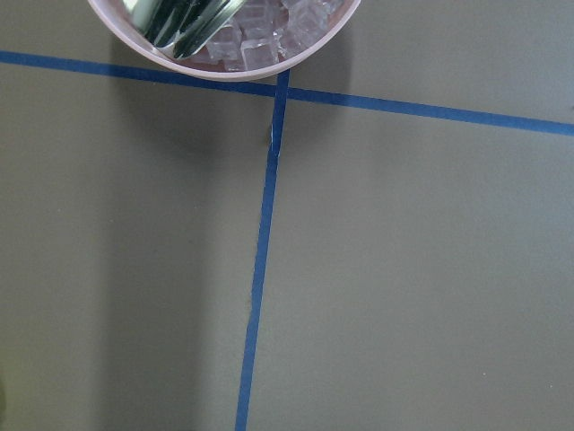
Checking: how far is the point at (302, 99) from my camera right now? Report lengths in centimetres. 36.1
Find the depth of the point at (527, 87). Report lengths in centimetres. 36.7
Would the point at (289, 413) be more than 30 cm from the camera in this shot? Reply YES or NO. YES.
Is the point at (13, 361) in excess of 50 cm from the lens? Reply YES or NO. NO.
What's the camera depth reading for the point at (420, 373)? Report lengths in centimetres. 38.0
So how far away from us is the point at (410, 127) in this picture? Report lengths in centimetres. 36.6
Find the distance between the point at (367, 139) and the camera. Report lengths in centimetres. 36.5
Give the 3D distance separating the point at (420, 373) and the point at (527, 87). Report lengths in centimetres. 27.4
